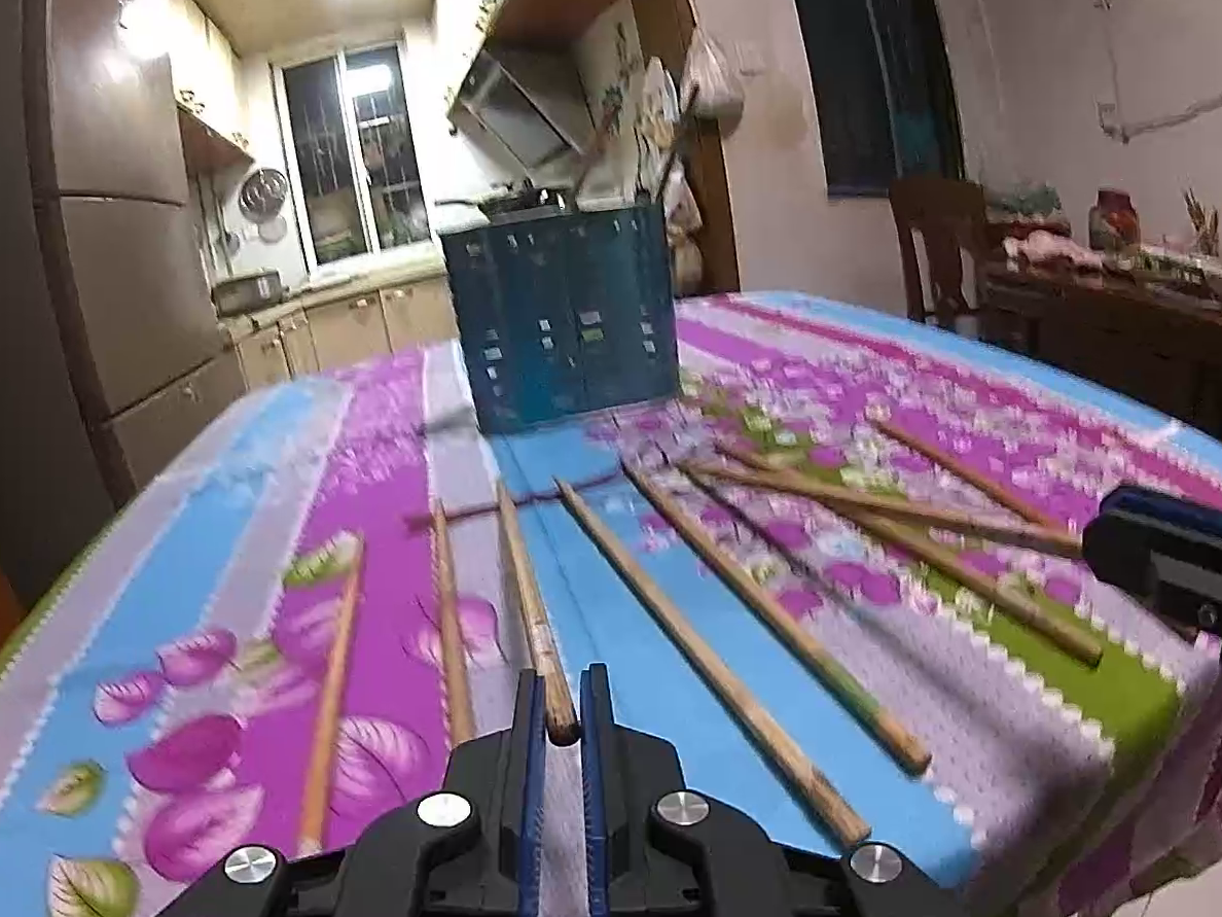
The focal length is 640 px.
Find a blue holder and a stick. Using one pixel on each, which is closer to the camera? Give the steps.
Blue holder: pixel (566, 322), depth ≈ 39.5 cm
Stick: pixel (524, 580), depth ≈ 24.5 cm
Depths: 24.5 < 39.5
Answer: stick
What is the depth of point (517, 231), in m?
0.363
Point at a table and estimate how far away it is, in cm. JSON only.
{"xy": [232, 457], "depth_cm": 50.3}
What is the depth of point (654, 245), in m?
0.391
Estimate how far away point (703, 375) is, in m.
0.487
